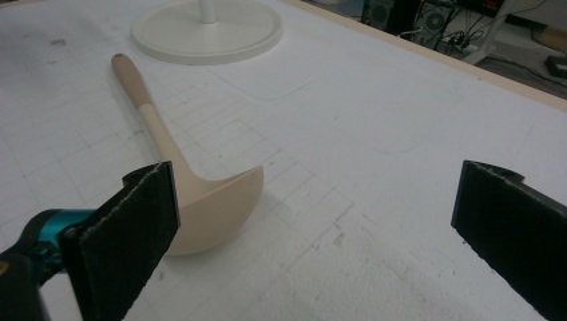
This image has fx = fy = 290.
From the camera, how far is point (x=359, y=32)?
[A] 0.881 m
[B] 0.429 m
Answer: B
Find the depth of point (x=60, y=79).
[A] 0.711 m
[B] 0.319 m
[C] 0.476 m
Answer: B
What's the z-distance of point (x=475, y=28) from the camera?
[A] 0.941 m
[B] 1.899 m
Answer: B
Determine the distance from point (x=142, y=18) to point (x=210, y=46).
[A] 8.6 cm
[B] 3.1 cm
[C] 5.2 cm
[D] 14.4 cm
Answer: D
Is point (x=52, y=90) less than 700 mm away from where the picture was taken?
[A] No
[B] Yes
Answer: B
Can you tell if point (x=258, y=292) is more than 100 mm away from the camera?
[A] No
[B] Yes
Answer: B
